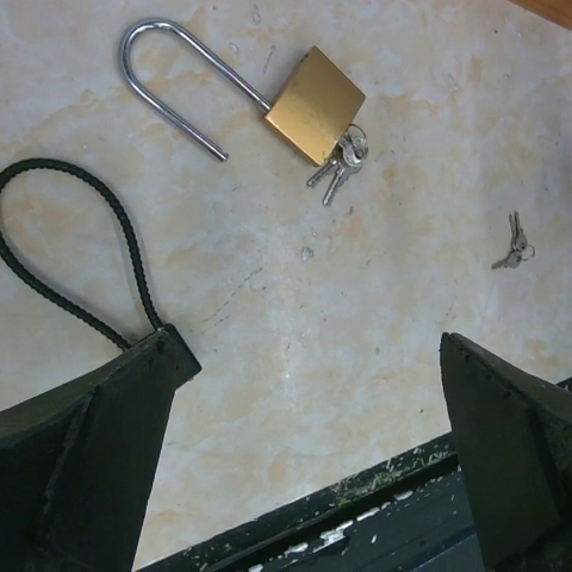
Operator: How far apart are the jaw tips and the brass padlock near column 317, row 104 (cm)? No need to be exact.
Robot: 18
